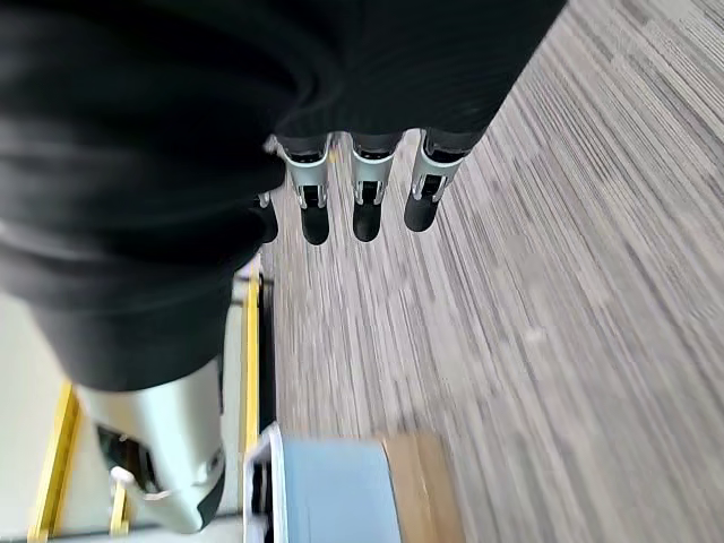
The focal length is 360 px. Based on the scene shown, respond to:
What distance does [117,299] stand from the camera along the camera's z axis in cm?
5.5

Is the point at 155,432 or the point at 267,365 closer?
the point at 155,432

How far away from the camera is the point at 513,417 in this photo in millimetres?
718

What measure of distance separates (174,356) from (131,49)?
0.046 metres

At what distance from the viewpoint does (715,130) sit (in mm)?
477

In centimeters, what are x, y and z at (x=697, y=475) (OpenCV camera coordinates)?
(46.5, 24.7, 46.3)

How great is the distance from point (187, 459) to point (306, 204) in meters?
0.116

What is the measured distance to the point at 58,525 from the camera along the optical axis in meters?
1.401

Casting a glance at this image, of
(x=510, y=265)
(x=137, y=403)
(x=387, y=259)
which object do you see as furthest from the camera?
(x=387, y=259)

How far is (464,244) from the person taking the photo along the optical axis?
0.875m

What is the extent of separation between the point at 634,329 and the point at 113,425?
2.244 ft

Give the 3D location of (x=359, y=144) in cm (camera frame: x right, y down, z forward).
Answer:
(0.5, -5.2, 12.8)

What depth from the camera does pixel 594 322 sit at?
0.599 metres

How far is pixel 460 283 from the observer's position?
0.876 metres

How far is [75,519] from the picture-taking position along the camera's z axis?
1.429 meters

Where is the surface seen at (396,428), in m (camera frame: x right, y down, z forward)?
(0.153, 0.413, 1.059)

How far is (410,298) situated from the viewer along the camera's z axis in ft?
3.450

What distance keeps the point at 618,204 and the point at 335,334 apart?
106.4cm

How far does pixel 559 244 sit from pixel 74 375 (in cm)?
75.2

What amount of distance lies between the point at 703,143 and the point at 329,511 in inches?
34.20

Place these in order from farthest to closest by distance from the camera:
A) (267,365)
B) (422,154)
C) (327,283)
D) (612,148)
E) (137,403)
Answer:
(267,365)
(327,283)
(612,148)
(422,154)
(137,403)

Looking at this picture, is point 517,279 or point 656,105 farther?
point 517,279

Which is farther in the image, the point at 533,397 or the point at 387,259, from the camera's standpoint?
the point at 387,259
